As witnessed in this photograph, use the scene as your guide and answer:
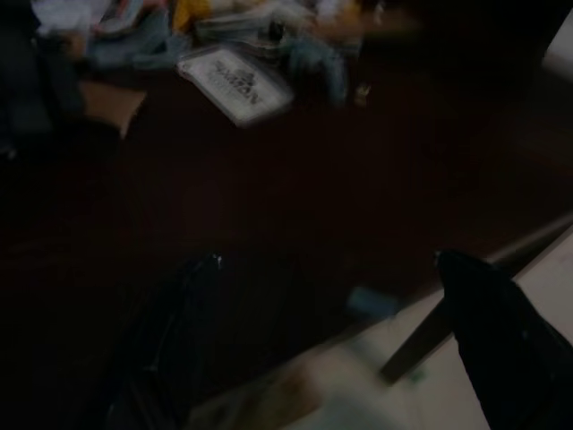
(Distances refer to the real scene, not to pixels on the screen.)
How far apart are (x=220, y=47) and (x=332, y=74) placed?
0.131 m

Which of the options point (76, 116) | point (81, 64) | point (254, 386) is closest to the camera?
point (254, 386)

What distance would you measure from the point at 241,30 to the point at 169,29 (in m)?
0.072

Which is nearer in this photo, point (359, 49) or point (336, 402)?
point (359, 49)

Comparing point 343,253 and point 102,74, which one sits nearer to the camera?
point 343,253

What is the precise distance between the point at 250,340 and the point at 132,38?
12.63 inches

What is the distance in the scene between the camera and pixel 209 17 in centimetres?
39.2

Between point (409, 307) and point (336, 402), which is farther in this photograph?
point (336, 402)

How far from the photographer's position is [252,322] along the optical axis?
0.182 meters

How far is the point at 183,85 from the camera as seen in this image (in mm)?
341

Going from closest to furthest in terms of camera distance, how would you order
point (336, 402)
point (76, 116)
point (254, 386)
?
point (254, 386), point (76, 116), point (336, 402)

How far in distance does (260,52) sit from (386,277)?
10.87 inches

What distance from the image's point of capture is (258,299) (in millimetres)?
191

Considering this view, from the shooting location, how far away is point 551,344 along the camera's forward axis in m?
0.067

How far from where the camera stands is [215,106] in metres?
0.320

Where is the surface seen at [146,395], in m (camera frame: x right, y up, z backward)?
(-0.025, -0.033, -0.066)

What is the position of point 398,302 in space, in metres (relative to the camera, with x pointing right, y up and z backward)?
(0.058, -0.047, -0.190)

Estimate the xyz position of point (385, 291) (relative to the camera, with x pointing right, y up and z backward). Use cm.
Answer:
(5.2, -4.2, -19.4)

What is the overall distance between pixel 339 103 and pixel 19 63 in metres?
0.232

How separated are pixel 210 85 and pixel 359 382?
0.782 metres

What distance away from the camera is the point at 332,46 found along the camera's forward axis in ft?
1.265

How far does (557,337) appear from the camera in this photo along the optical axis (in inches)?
2.69

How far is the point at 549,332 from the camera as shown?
0.069 metres
